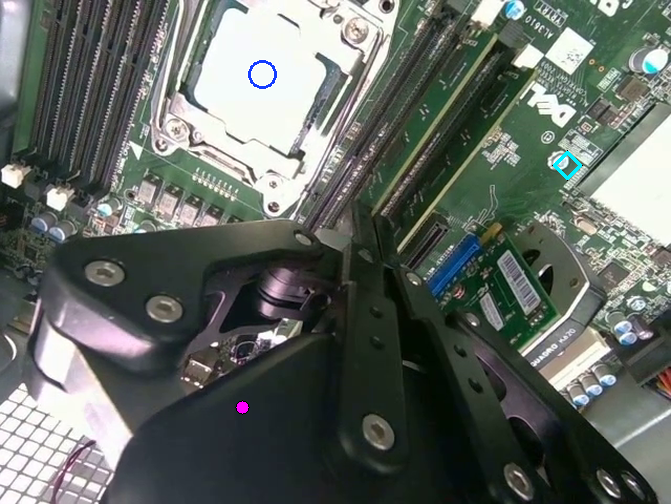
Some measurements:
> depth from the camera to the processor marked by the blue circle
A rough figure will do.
Approximately 16 cm.
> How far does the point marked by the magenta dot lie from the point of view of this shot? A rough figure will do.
Approximately 7 cm.
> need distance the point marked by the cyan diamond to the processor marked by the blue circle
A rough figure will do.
Approximately 13 cm.
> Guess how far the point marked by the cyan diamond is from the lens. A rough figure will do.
Approximately 17 cm.
